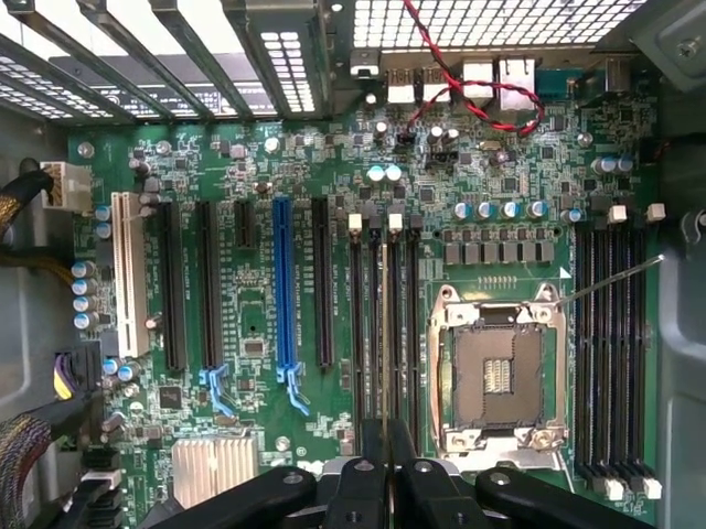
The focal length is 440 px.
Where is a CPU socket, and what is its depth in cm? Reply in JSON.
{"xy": [499, 374], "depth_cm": 24.1}
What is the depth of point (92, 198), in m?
0.23
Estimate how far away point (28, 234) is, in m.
0.21
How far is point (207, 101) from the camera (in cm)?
22.3
